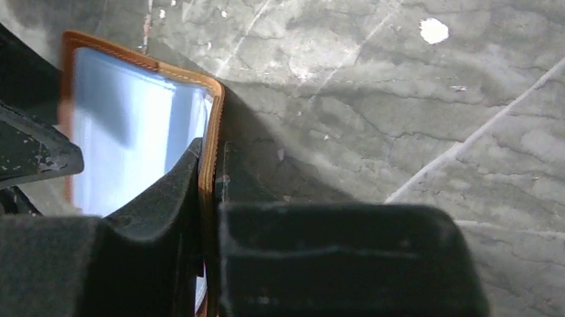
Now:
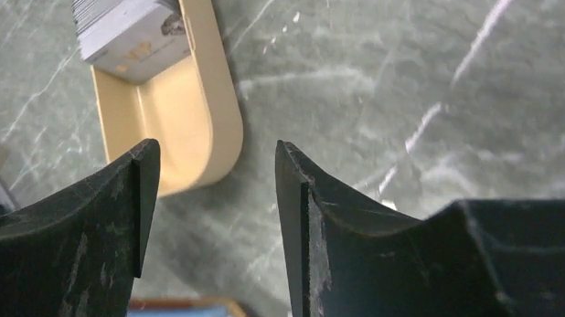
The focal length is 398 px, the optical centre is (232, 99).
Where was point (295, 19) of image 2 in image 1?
out of view
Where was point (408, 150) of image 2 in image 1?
out of view
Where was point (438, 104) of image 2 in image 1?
out of view
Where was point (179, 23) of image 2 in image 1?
out of view
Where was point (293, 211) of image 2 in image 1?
on the gripper
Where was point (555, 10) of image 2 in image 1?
out of view
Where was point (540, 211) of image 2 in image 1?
on the gripper
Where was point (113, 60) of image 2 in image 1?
out of view
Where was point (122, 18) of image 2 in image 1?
out of view
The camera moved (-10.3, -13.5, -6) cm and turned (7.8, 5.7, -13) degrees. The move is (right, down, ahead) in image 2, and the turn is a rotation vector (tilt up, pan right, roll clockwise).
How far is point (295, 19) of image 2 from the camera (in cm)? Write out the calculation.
In image 1: out of view, so can't triangulate
Depth by eye ≈ 26.1 cm
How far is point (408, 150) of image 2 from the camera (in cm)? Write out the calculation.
In image 1: out of view, so can't triangulate
Depth by eye ≈ 21.8 cm
